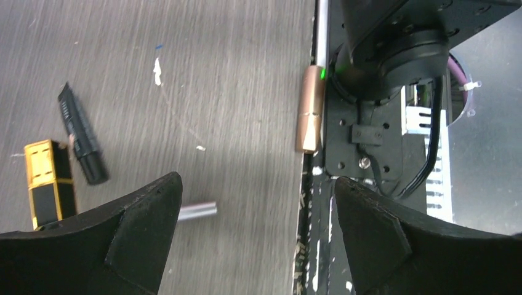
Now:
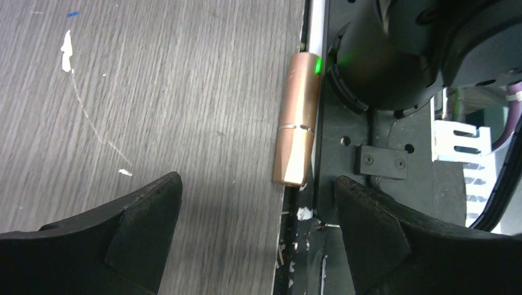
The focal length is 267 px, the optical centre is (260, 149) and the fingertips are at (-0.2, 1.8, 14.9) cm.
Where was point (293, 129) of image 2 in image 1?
[308, 115]
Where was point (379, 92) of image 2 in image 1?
[363, 89]
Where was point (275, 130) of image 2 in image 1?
[295, 117]
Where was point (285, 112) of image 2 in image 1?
[302, 105]
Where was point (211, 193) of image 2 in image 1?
[256, 160]
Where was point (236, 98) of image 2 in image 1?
[269, 97]
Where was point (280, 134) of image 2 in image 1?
[299, 119]
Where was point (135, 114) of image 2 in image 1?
[204, 110]
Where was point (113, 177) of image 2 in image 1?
[193, 151]
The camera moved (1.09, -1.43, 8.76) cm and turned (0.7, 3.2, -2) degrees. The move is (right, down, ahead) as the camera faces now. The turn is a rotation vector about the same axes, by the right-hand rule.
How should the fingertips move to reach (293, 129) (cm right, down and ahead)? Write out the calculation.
Same point in image 1: (308, 115)
Lens distortion: small
Without the rotation = (308, 115) rotated by (-0.7, -3.2, 2) degrees = (294, 120)
Disparity in y = 120 − 129 = -9 px, too small to triangulate
Depth ≈ 15.5 cm
Right of the camera = (x − centre x) × depth ÷ focal length = (293 − 260) × 15.5 ÷ 267 = 1.9 cm
Down from the camera = (y − centre y) × depth ÷ focal length = (129 − 149) × 15.5 ÷ 267 = -1.2 cm
From the fingertips = (right, down, depth) − fingertips = (1.9, -1.2, 15.5) − (-0.2, 1.8, 14.9) = (2.1, -3.0, 0.6) cm
Would closing now pinch that exact spot? no
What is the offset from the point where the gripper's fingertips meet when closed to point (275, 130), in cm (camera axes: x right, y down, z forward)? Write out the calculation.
Same point in image 1: (295, 117)
Lens distortion: small
Without the rotation = (295, 117) rotated by (-0.7, -3.2, 2) degrees = (281, 121)
Disparity in y = 121 − 130 = -9 px, too small to triangulate
Depth ≈ 16.9 cm
Right of the camera = (x − centre x) × depth ÷ focal length = (275 − 260) × 16.9 ÷ 267 = 0.9 cm
Down from the camera = (y − centre y) × depth ÷ focal length = (130 − 149) × 16.9 ÷ 267 = -1.2 cm
From the fingertips = (right, down, depth) − fingertips = (0.9, -1.2, 16.9) − (-0.2, 1.8, 14.9) = (1.1, -3.0, 2.0) cm
Would closing now pinch that exact spot? no
